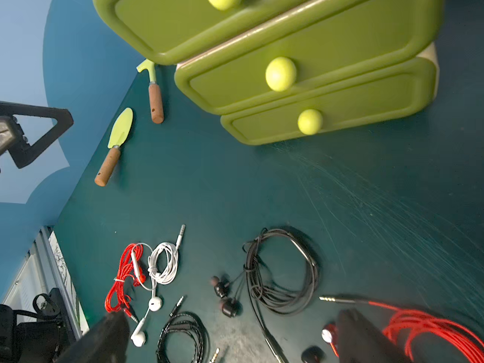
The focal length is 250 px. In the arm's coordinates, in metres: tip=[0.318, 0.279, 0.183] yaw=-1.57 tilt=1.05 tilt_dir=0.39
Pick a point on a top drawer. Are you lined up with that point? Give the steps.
Top drawer: at (156, 9)
Going straight down, the gripper lands at: (333, 329)
Error right in the picture ≈ -0.036 m
Error up in the picture ≈ 0.181 m
Picture right, in the arm's axes = (cos(yaw), sin(yaw)) = (cos(-1.57), sin(-1.57)) = (0.001, -1.000)
Picture up, in the arm's axes = (-sin(yaw), cos(yaw)) = (1.000, 0.001)
Move = error right * picture right + error up * picture up = -0.036 * (0.001, -1.000) + 0.181 * (1.000, 0.001) = (0.181, 0.036) m
Goal = tip + move = (0.318, 0.279) + (0.181, 0.036) = (0.499, 0.315) m
Distance to move = sqrt(0.181^2 + 0.036^2) = 0.185 m
Lined up (within 0.02 m)? 0.185 >= 0.02, so no
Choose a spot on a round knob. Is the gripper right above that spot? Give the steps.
Round knob: at (281, 73)
Going straight down, the gripper lands at: (333, 329)
Error right in the picture ≈ 0.020 m (measured in the arm's xy plane; from this camera angle, the point appears left of the landing spot)
Error up in the picture ≈ 0.163 m
Picture right, in the arm's axes = (cos(yaw), sin(yaw)) = (cos(-1.57), sin(-1.57)) = (0.001, -1.000)
Picture up, in the arm's axes = (-sin(yaw), cos(yaw)) = (1.000, 0.001)
Move = error right * picture right + error up * picture up = 0.020 * (0.001, -1.000) + 0.163 * (1.000, 0.001) = (0.163, -0.020) m
Goal = tip + move = (0.318, 0.279) + (0.163, -0.020) = (0.481, 0.259) m
Distance to move = sqrt(0.163^2 + (-0.020)^2) = 0.164 m
Lined up (within 0.02 m)? 0.164 >= 0.02, so no
